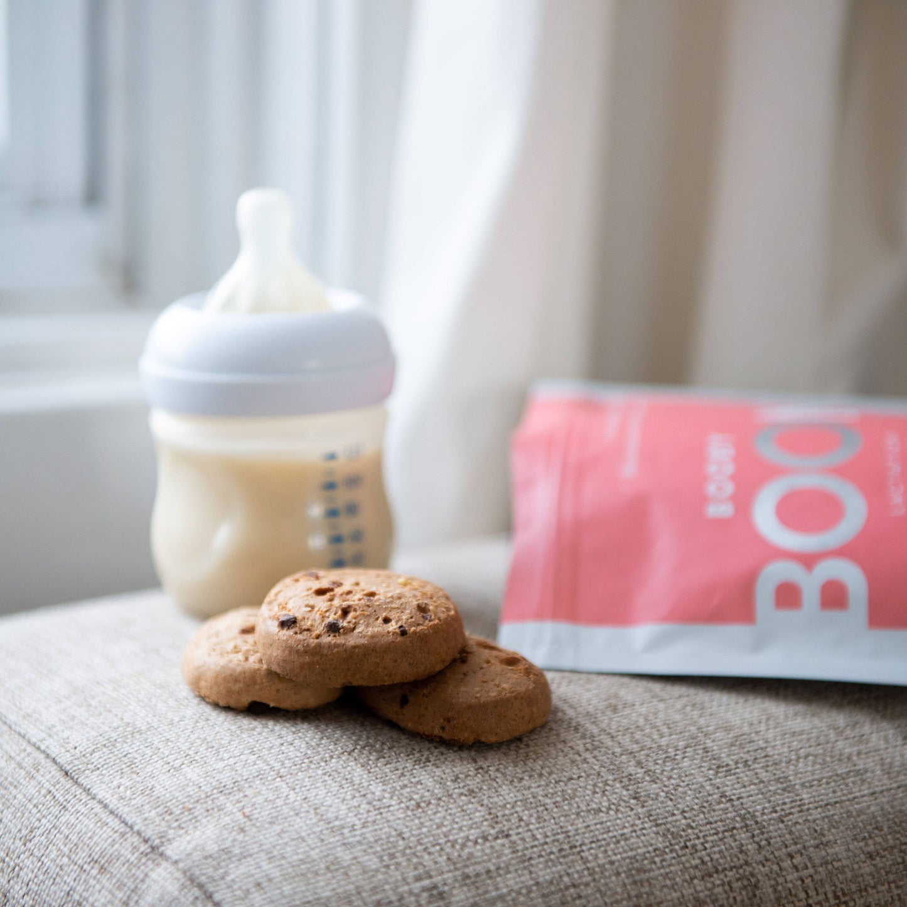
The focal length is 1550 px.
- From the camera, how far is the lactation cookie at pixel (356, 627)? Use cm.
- 37.6 cm
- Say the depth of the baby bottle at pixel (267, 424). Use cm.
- 43.5 cm
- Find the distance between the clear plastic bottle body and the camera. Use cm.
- 44.3 cm
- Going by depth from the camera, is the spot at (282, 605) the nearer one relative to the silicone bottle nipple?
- yes
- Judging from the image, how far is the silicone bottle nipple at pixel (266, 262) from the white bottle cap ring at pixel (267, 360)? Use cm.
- 3.8 cm
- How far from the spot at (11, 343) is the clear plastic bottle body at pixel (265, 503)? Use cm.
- 15.7 cm
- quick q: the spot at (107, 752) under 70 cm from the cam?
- yes
